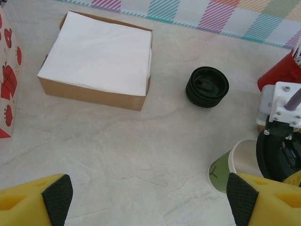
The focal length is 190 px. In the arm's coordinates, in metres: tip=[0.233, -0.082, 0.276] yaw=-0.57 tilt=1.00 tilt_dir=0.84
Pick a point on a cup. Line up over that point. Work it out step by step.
Cup: pixel (225, 168)
Going straight down, the gripper lands at: (112, 210)
Error right in the picture ≈ 0.171 m
Error up in the picture ≈ 0.057 m
Picture right, in the arm's axes = (cos(yaw), sin(yaw)) = (cos(-0.57), sin(-0.57)) = (0.842, -0.540)
Picture up, in the arm's axes = (-sin(yaw), cos(yaw)) = (0.540, 0.842)
Move = error right · picture right + error up · picture up = 0.171 · (0.842, -0.540) + 0.057 · (0.540, 0.842) = (0.175, -0.044) m
Goal = tip + move = (0.233, -0.082) + (0.175, -0.044) = (0.408, -0.126) m
Distance to move = √(0.175² + (-0.044)²) = 0.180 m
Lined up already (within 0.02 m)? 0.180 ≥ 0.02, so no
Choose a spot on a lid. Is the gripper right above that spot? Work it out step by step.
Lid: pixel (278, 157)
Going straight down, the gripper lands at: (112, 210)
Error right in the picture ≈ 0.207 m
Error up in the picture ≈ 0.057 m
Picture right, in the arm's axes = (cos(yaw), sin(yaw)) = (cos(-0.57), sin(-0.57)) = (0.842, -0.540)
Picture up, in the arm's axes = (-sin(yaw), cos(yaw)) = (0.540, 0.842)
Move = error right · picture right + error up · picture up = 0.207 · (0.842, -0.540) + 0.057 · (0.540, 0.842) = (0.205, -0.064) m
Goal = tip + move = (0.233, -0.082) + (0.205, -0.064) = (0.438, -0.146) m
Distance to move = √(0.205² + (-0.064)²) = 0.215 m
Lined up (within 0.02 m)? 0.215 ≥ 0.02, so no
